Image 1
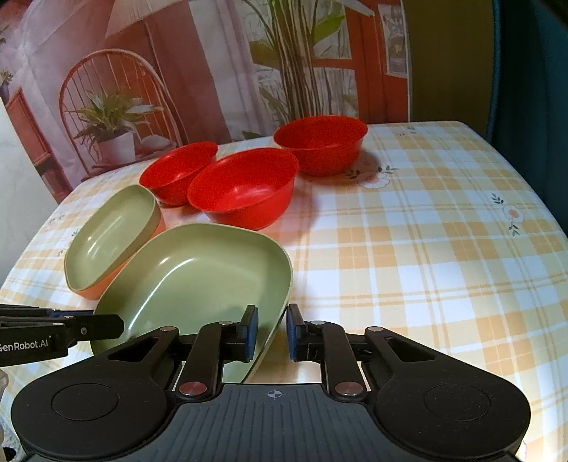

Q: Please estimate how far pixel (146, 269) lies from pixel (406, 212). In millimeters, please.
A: Approximately 255 millimetres
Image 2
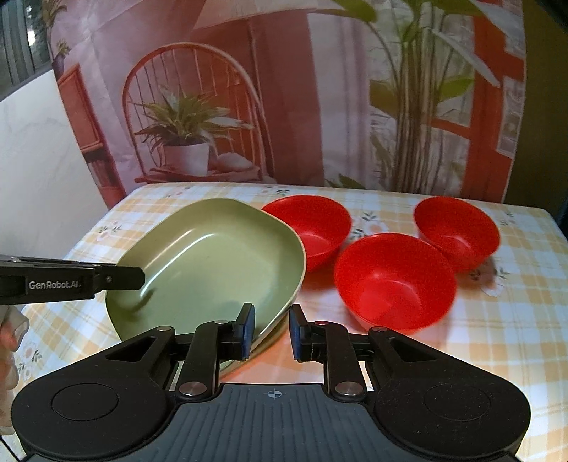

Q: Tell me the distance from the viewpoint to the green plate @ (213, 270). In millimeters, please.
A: Approximately 203 millimetres
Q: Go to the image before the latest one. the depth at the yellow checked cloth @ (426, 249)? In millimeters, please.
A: Approximately 211 millimetres
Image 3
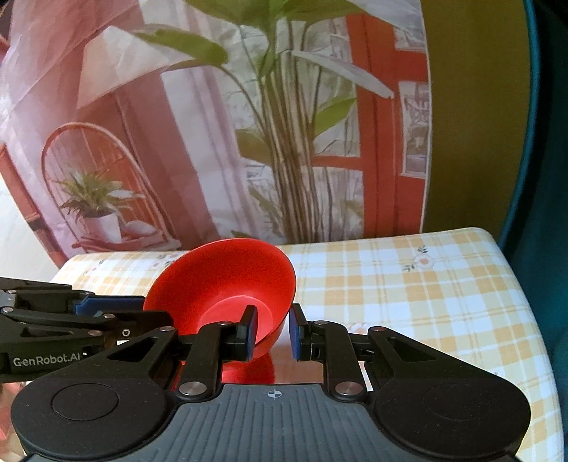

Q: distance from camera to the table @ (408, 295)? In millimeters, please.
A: Approximately 306 millimetres
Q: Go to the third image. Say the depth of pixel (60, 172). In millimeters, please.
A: Approximately 506 millimetres
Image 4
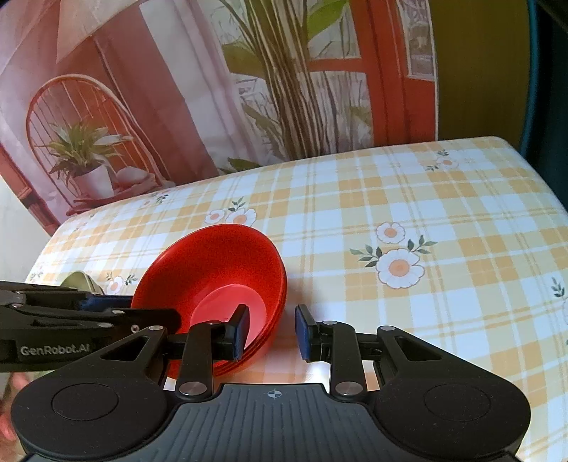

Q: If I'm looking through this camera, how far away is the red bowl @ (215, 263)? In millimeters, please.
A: Approximately 194 millimetres
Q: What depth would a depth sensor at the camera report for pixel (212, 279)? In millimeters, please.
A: Approximately 200 millimetres
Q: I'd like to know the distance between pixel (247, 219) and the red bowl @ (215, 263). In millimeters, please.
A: Approximately 116 millimetres
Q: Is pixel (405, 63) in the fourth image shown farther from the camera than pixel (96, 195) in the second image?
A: No
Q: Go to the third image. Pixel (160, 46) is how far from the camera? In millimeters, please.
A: Approximately 299 millimetres
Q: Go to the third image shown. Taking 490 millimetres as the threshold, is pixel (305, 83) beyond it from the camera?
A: No
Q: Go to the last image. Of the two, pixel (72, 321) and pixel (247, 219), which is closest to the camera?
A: Pixel (72, 321)
